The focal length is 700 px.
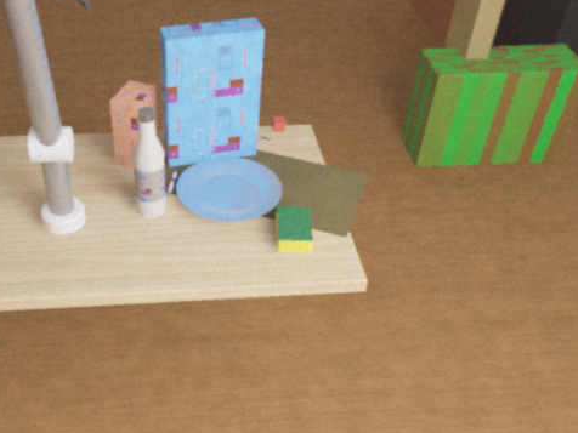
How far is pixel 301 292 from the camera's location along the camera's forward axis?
4.255 feet

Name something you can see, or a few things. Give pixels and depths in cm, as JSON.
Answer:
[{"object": "box", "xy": [129, 118], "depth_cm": 142.7}, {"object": "sponge", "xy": [294, 229], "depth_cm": 134.0}, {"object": "bottle", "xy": [148, 167], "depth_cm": 130.8}]

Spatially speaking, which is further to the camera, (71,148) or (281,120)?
(281,120)

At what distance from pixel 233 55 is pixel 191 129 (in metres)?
0.184

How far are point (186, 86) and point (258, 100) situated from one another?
0.537ft

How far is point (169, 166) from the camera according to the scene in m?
1.525

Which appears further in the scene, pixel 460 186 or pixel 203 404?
pixel 460 186

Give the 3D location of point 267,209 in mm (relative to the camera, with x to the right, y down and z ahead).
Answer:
(-44, -15, 1414)

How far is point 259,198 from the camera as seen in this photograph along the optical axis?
145.6 centimetres

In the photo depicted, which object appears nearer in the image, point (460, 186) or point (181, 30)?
point (181, 30)

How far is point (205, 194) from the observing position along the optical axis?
145.3 centimetres

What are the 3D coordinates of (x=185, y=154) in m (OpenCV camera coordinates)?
(-0.227, -0.136, 1.519)

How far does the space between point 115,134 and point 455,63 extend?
169.3cm

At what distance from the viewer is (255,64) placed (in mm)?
1439

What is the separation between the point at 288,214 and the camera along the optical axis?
1.375 metres

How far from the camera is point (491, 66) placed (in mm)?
2776

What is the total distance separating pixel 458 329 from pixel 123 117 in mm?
1348

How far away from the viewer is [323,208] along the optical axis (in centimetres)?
145.7
